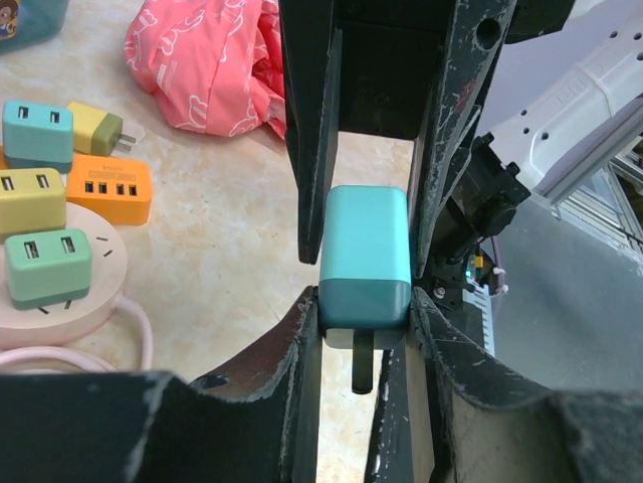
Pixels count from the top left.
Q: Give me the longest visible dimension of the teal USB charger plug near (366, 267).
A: 62 millimetres
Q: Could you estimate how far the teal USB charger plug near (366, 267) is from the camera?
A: 124 millimetres
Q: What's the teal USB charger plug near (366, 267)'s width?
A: 26 millimetres
